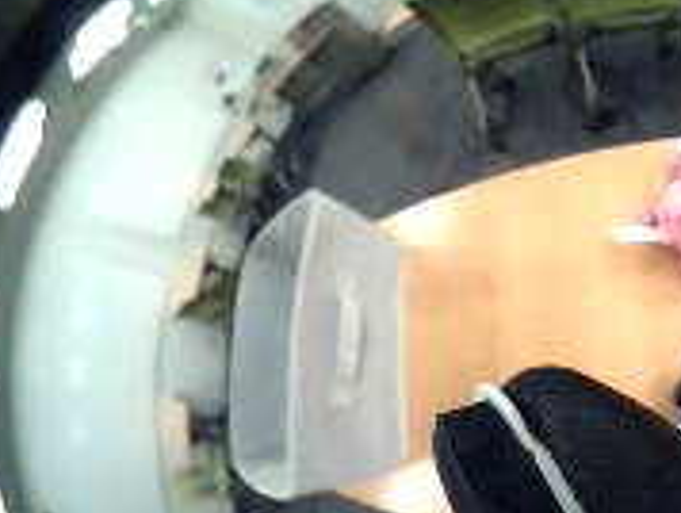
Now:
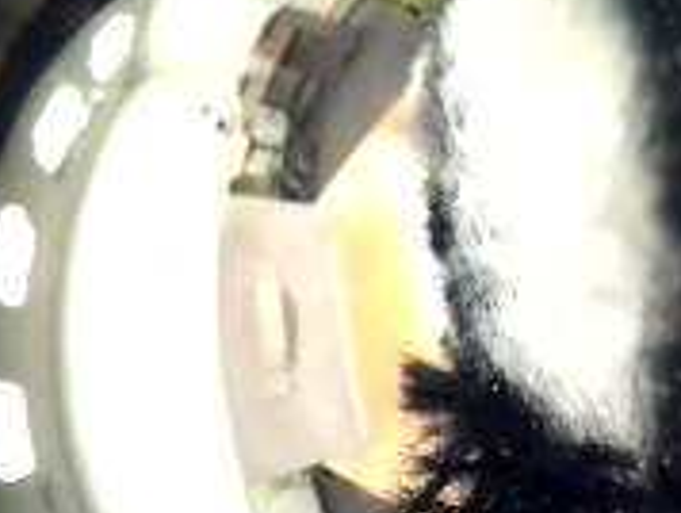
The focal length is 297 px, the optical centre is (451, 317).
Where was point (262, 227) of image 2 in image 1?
[348, 234]
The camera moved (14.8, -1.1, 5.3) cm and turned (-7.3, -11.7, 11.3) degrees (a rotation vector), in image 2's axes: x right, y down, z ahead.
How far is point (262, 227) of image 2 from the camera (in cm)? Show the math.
Match in image 1: (348, 234)
Lens distortion: too large to triangulate
Depth by eye ~ 30.0 cm
